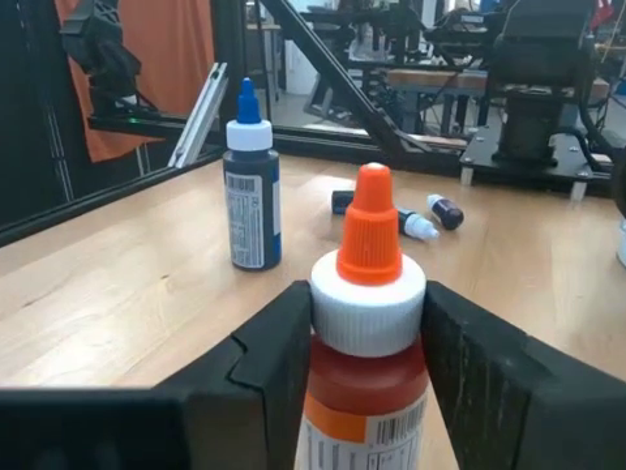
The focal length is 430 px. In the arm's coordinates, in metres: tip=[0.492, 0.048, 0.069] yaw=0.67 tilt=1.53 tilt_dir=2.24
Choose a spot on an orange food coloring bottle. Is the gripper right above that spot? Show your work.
Orange food coloring bottle: pixel (364, 391)
Where the gripper would land: (372, 307)
Gap right in the picture ≈ -0.003 m
Gap up in the picture ≈ -0.021 m
Picture right, in the arm's axes = (cos(yaw), sin(yaw)) = (cos(0.67), sin(0.67)) = (0.784, 0.621)
Picture up, in the arm's axes = (-sin(yaw), cos(yaw)) = (-0.621, 0.784)
Move = gap right · picture right + gap up · picture up = -0.003 · (0.784, 0.621) + (-0.021) · (-0.621, 0.784) = (0.011, -0.018) m
Goal = tip + move = (0.492, 0.048) + (0.011, -0.018) = (0.503, 0.030) m
Distance to move = √(0.011² + (-0.018)²) = 0.021 m
Lined up (within 0.02 m)? 0.021 ≥ 0.02, so no
